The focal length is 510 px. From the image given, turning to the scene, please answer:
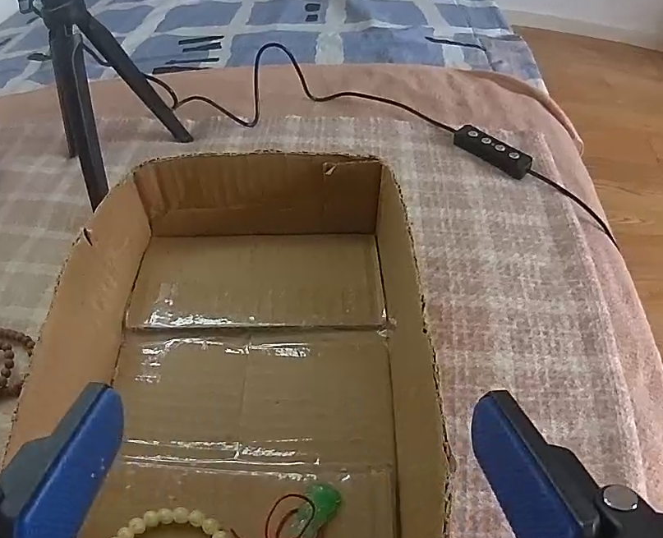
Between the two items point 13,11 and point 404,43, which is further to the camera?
point 13,11

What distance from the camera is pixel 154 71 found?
0.56 meters

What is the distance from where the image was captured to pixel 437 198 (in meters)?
0.36

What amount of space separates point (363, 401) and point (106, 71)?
0.55m

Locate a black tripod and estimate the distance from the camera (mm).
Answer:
(79,89), 307 mm

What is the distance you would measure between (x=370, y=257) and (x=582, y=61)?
1359mm

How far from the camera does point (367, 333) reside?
0.925ft

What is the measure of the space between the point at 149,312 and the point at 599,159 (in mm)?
995

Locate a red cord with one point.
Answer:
(317, 510)

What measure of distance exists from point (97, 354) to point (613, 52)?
169.5 centimetres

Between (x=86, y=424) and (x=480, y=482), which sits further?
(x=480, y=482)

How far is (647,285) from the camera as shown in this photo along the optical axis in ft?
2.39

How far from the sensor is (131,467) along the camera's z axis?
0.23 m

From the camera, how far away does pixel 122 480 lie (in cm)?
22.2

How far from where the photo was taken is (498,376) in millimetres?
265

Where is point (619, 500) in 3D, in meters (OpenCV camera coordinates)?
(0.051, 0.040, 0.071)

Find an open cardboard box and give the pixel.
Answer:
(412, 303)

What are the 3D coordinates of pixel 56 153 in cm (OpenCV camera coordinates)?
(-26.2, -11.0, 42.4)

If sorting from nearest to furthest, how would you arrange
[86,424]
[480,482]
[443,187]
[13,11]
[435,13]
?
1. [86,424]
2. [480,482]
3. [443,187]
4. [435,13]
5. [13,11]

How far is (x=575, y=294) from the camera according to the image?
0.30m
